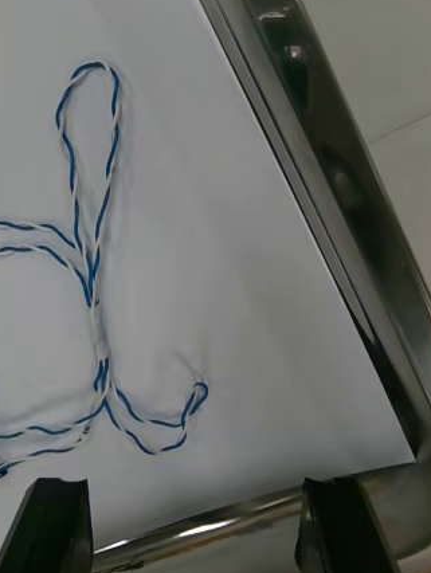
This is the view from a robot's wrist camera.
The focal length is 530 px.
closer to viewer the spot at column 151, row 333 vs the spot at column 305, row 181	the spot at column 305, row 181
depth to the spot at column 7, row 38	5.7 inches
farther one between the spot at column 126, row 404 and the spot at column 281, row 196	the spot at column 126, row 404
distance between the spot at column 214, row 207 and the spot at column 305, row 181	1.1 inches
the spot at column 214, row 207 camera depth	6.2 inches
